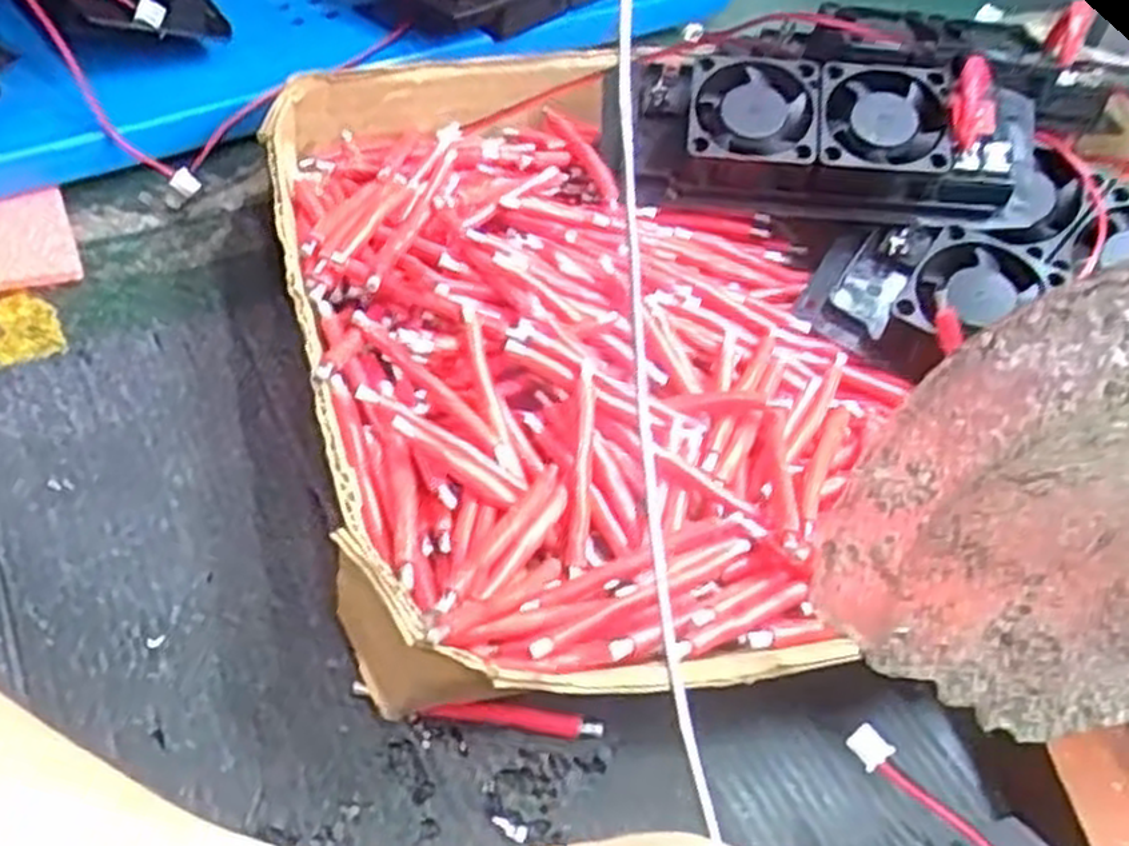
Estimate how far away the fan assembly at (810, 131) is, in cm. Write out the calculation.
Edges: (634, 129), (1031, 151)
Real span: about 12.9 cm
Apparent span = sqrt((1031 - 634)^2 + (151 - 129)^2) = 398 px
Focal length: about 1050 px
Depth = focal length * real span / apparent span = 1050 * 12.9 / 398 = 34.0 cm
